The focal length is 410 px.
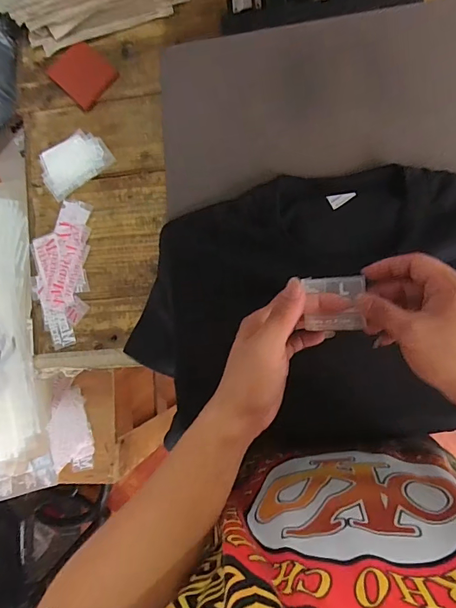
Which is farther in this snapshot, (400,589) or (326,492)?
(326,492)

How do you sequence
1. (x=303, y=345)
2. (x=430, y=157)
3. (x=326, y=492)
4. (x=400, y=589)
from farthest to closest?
(x=430, y=157)
(x=303, y=345)
(x=326, y=492)
(x=400, y=589)

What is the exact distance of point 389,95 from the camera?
1.536ft

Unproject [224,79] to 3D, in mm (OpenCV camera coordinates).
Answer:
(-4, -260, 478)

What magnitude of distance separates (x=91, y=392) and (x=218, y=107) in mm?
500

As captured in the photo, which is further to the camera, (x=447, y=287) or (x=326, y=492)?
(x=326, y=492)

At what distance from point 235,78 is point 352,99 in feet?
0.449

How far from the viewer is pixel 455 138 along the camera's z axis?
0.455 m

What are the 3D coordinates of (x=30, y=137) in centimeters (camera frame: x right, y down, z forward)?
(-31.5, -26.4, 65.7)

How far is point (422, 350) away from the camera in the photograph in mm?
304

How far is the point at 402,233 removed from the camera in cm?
42.8

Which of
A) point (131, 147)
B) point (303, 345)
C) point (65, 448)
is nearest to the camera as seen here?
point (303, 345)

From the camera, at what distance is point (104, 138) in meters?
0.633

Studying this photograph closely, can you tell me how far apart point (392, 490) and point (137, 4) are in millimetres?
740

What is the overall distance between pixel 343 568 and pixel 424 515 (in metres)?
0.085

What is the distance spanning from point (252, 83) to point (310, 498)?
44.0 centimetres

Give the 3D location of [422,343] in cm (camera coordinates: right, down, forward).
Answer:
(14.3, 2.9, 30.3)

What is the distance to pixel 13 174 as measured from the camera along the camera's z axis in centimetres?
76.4

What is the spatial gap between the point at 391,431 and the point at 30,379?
1.946ft

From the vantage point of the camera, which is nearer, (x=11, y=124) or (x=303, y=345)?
(x=303, y=345)

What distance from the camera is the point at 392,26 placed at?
46.4 cm

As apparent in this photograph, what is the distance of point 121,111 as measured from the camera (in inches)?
25.10

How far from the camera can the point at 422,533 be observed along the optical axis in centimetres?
28.0
